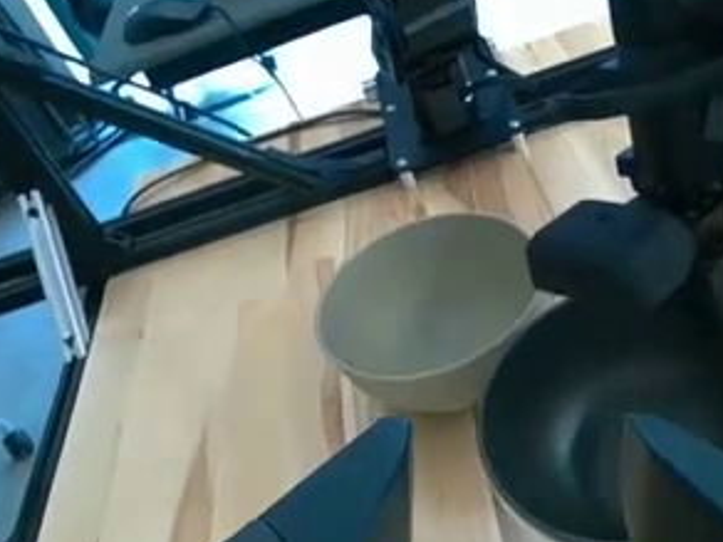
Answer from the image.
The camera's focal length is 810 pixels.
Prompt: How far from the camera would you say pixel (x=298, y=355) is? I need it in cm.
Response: 62.6 centimeters

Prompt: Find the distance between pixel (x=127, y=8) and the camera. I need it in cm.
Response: 119.3 centimeters

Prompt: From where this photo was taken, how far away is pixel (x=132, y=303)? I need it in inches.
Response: 30.1 inches

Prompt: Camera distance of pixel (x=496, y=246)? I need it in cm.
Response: 53.7 centimeters

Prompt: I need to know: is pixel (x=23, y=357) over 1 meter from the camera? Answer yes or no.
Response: yes

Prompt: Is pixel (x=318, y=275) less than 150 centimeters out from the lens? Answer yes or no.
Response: yes

